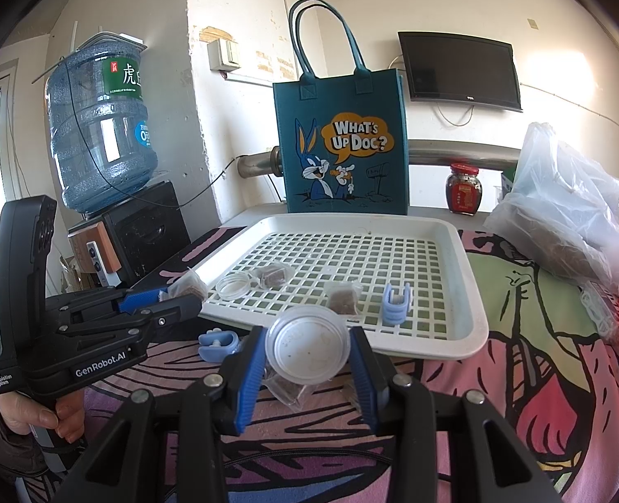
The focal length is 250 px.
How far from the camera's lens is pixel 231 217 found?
62.4cm

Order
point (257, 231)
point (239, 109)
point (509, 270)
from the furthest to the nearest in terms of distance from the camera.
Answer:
1. point (239, 109)
2. point (257, 231)
3. point (509, 270)

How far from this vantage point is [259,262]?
340 mm

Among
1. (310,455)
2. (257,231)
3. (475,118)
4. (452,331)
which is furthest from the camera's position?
(475,118)

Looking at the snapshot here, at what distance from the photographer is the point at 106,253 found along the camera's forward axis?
0.370 meters

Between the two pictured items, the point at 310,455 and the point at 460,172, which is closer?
the point at 310,455

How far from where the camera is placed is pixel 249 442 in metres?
0.130

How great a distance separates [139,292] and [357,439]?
195mm

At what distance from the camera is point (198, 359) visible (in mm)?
205

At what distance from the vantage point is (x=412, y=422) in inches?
2.12

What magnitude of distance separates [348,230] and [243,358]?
31.6cm

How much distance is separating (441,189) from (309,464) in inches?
64.80

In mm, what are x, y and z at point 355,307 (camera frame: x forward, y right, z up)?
(225, 43, -51)

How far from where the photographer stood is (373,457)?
11.2 centimetres

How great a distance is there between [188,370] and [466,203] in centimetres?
54.0

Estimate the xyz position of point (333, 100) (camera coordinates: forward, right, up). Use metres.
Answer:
(0.430, 0.048, 0.297)

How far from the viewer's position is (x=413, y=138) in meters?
1.355

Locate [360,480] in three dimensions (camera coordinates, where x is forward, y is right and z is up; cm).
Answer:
(9.9, 3.1, -13.3)

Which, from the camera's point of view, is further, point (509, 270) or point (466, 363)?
point (509, 270)

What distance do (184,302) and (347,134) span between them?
0.423m

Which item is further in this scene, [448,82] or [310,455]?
[448,82]

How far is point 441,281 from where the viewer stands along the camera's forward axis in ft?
0.811

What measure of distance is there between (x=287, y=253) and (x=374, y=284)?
139 mm
